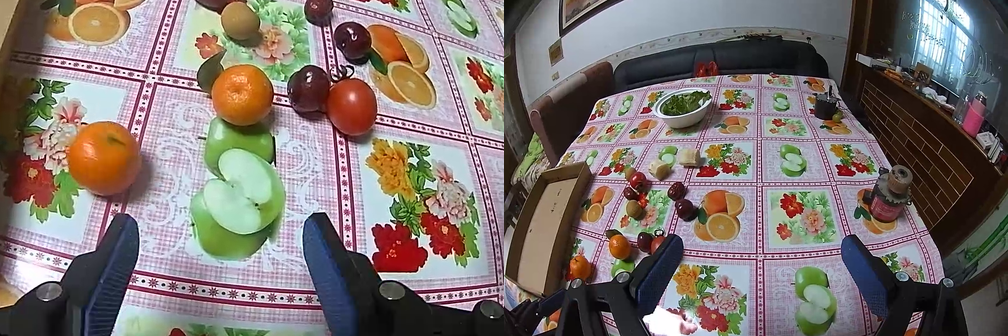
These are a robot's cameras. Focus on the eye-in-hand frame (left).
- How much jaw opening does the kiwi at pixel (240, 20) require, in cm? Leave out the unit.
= 2.8
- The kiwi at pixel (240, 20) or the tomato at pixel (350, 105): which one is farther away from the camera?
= kiwi
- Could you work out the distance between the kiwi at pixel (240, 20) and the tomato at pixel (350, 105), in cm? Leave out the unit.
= 9.3
